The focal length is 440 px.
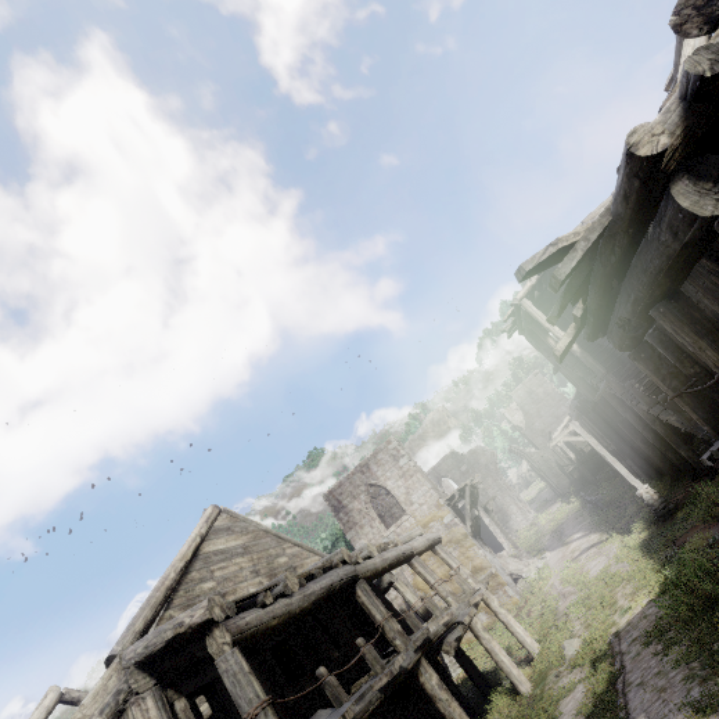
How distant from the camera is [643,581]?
12.8 m

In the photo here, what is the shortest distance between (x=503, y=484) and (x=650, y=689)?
42703mm

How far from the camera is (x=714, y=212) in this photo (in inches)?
142

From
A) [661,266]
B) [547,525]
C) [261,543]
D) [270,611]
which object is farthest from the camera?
[547,525]

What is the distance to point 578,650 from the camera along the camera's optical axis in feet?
38.7

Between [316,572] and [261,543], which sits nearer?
[316,572]

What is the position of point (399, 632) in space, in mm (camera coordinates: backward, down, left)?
(-10808, 6407, -945)

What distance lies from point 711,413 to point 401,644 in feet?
26.9

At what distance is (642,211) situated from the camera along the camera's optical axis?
13.8ft

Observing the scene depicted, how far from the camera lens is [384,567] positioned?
520 inches

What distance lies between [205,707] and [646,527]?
17.7m

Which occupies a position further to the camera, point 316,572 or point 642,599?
point 642,599

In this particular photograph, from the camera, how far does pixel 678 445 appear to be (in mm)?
17920

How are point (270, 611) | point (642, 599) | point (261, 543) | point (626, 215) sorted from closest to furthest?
point (626, 215)
point (270, 611)
point (642, 599)
point (261, 543)

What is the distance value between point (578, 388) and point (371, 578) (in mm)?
18889

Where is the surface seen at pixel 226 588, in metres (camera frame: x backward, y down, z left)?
(-11.89, 5.95, 3.48)

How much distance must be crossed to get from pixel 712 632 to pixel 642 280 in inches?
265

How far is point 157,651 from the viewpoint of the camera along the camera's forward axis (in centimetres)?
829

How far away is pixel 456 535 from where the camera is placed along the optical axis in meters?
26.0

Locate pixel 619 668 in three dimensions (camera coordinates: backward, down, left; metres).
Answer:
(-9.18, 6.11, -5.17)

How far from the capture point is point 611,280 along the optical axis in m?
5.71

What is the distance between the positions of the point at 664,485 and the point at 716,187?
22389mm

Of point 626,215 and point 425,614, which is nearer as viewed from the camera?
point 626,215
